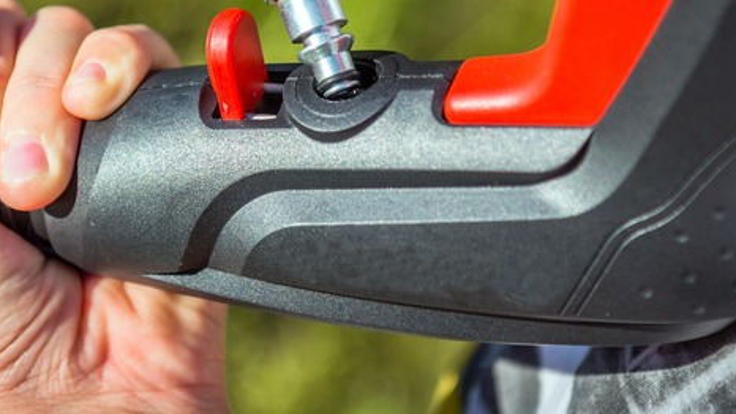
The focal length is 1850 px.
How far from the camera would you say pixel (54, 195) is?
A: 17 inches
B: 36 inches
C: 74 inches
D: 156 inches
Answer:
A
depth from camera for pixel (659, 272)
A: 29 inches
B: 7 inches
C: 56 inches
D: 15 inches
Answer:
D
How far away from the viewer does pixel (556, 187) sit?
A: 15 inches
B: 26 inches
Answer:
A
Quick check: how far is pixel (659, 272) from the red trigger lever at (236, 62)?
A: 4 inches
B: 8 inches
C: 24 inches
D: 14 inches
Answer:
A
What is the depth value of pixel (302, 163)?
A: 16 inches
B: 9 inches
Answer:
A
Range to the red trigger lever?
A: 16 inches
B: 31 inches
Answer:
A
